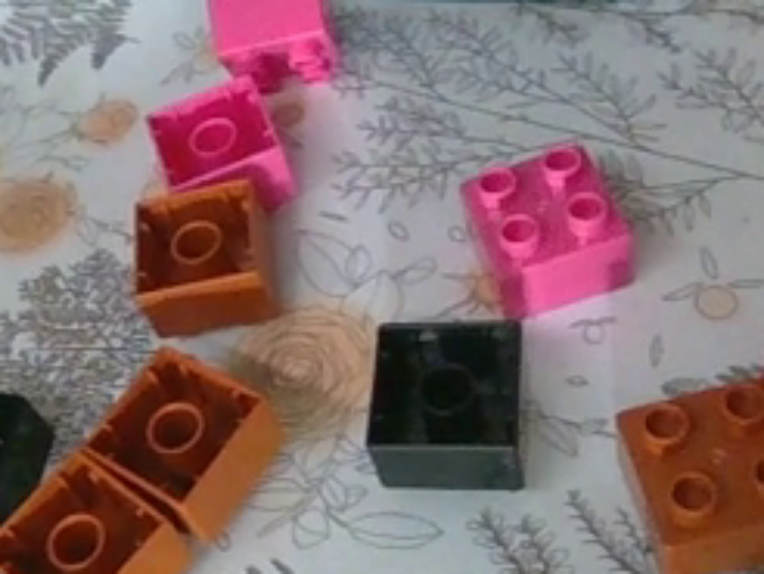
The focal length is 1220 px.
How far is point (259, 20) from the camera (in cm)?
33.4
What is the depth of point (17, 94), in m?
0.39
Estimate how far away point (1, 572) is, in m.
0.26
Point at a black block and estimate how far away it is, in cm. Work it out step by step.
Pixel: (448, 376)
Edges: (442, 325), (446, 489)
Size in pixels = sqrt((446 - 442)**2 + (489 - 325)**2) = 164 px
Physical size ~ 3.6 cm
Depth = focal length * physical size / size in pixels = 1220 * 3.6 / 164 = 26.8 cm
